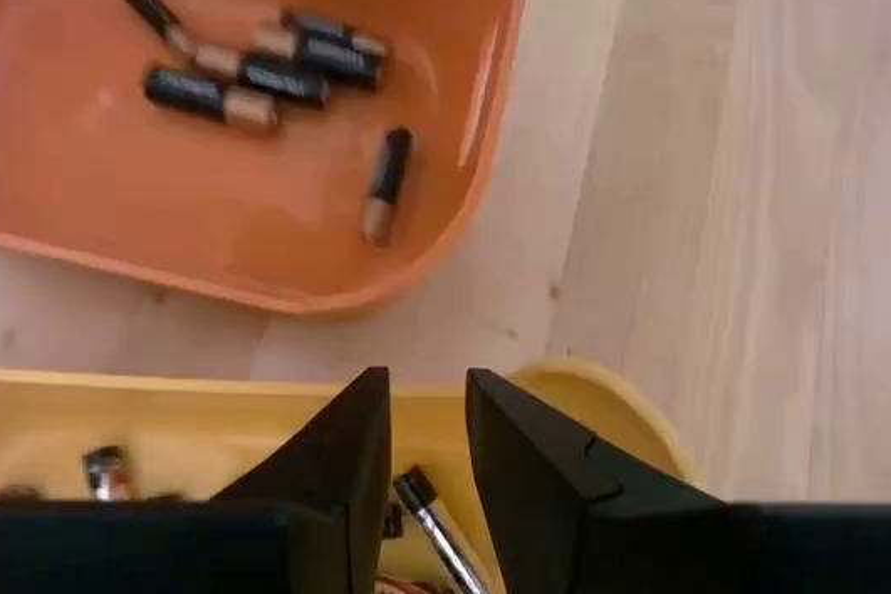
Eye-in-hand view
Question: If you cropped inward from the left edge of this photo, which would be cut off first, the copper-topped dark battery at pixel [319, 54] or the copper-dark battery at pixel [185, 91]?
Answer: the copper-dark battery

Question: With zero at the image's left edge, would a horizontal ruler reading at the copper-topped dark battery at pixel [319, 54] exceed one at the copper-dark battery at pixel [185, 91]?
Answer: yes

